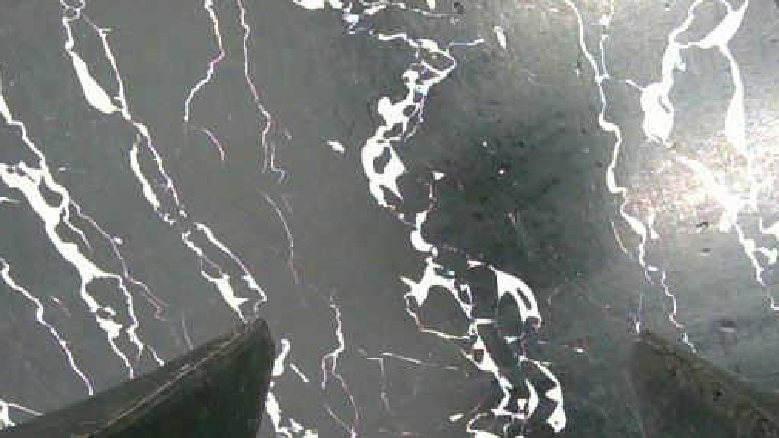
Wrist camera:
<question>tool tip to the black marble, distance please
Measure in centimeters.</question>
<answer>10.6 centimetres</answer>
